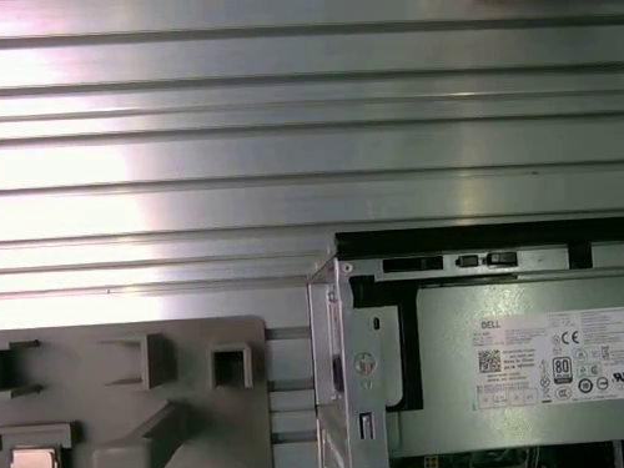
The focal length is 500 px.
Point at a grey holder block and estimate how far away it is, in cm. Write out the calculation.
Position in the image: (157, 365)
Edges: (137, 336), (142, 390)
Size in the image = sqrt((142 - 137)^2 + (390 - 336)^2) = 54 px
Real size ≈ 3.6 cm
Depth = focal length * real size / size in the image = 500 * 3.6 / 54 = 33.3 cm
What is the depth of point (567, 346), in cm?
22.7
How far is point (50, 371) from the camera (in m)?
0.370
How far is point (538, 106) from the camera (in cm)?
39.6
